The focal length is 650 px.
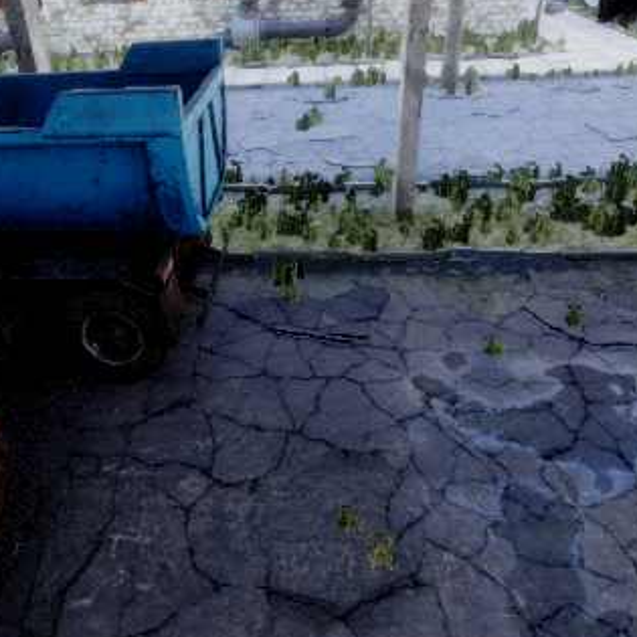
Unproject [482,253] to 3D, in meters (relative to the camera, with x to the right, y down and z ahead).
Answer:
(2.39, -0.95, 10.09)

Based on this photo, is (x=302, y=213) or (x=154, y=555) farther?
(x=302, y=213)

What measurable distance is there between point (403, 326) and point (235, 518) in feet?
12.2

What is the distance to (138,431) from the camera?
667 cm

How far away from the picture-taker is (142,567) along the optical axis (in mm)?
5196

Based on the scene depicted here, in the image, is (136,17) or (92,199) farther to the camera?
(136,17)

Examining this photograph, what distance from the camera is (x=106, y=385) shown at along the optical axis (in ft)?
24.1

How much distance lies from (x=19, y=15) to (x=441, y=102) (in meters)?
11.7

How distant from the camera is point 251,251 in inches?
409

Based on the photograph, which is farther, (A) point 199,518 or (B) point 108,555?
(A) point 199,518

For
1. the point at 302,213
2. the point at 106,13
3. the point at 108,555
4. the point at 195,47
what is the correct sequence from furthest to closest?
1. the point at 106,13
2. the point at 302,213
3. the point at 195,47
4. the point at 108,555

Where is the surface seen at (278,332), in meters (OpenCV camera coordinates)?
(-0.56, 0.19, 8.35)

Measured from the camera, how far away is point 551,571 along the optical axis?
211 inches

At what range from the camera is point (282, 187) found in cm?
1248

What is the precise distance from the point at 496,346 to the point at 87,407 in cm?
477

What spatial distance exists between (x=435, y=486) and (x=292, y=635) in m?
2.02

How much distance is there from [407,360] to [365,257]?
2613 millimetres

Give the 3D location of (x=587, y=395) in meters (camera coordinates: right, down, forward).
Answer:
(2.84, 0.84, 7.32)

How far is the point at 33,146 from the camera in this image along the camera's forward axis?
5.90m

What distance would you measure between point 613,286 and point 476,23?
20877mm

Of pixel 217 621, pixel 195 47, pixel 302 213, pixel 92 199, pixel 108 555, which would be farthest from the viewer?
pixel 302 213

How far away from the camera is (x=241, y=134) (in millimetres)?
16065

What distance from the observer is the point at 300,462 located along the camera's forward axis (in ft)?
20.8
